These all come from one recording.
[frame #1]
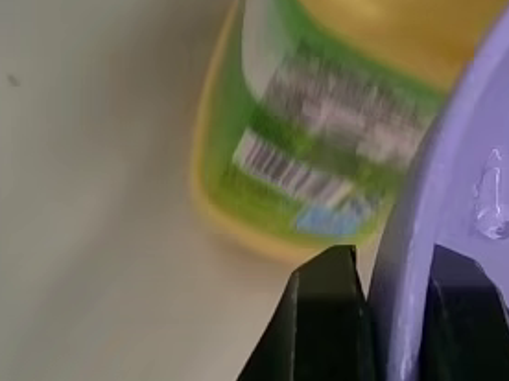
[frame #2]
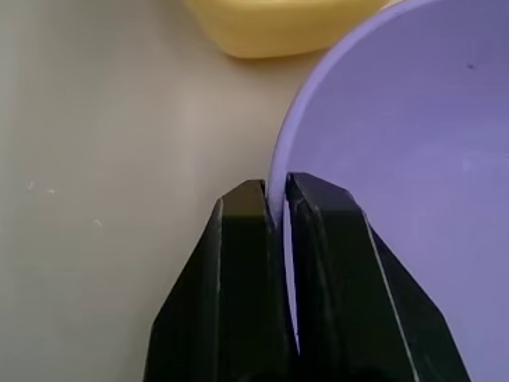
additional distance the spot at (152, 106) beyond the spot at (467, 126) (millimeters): 27
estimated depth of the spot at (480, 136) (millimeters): 137
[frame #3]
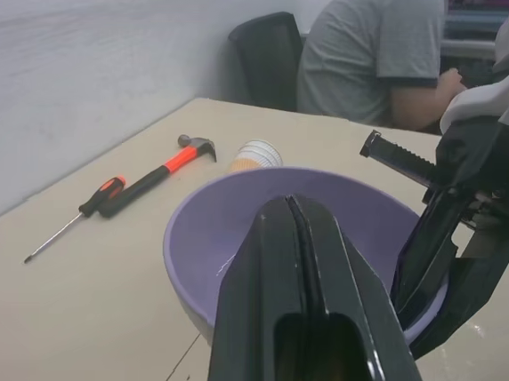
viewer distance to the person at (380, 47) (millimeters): 793
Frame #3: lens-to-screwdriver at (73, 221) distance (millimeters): 503
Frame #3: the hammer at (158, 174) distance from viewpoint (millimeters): 563
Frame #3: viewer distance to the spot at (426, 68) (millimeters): 773
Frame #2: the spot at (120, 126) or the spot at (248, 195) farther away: spot at (120, 126)
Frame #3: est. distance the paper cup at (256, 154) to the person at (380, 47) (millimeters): 494
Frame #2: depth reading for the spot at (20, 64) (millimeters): 167
